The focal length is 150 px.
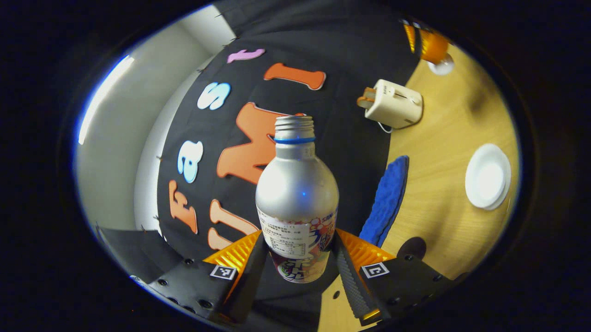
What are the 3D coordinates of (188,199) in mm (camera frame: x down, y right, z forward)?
(179, -552, 603)

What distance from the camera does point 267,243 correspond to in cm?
11.0

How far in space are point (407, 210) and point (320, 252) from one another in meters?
0.31

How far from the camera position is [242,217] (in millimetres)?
528

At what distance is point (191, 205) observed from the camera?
0.60 m

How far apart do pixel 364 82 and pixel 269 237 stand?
66.8 cm

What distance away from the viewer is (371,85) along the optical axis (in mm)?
462

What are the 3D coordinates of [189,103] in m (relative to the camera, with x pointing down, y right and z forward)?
(-0.470, -0.669, 0.665)

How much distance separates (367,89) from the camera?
40.0 cm

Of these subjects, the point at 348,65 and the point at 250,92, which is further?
the point at 250,92

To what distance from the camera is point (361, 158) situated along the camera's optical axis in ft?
1.74

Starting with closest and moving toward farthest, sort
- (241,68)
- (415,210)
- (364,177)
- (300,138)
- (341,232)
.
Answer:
(300,138), (341,232), (415,210), (364,177), (241,68)

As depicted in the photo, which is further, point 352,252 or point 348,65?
point 348,65

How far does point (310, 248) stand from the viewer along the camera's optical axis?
0.10 metres

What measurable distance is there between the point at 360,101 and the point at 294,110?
10.79 inches

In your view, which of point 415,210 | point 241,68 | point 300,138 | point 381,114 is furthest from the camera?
point 241,68

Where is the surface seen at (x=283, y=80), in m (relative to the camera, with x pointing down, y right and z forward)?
(-0.479, -0.058, 0.585)

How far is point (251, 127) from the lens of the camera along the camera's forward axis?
57.3 cm

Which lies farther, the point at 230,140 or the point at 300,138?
the point at 230,140

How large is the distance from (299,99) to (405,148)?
0.47 m

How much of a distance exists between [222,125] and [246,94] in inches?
8.61

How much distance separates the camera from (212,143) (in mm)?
596

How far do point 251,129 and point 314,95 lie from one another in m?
0.31
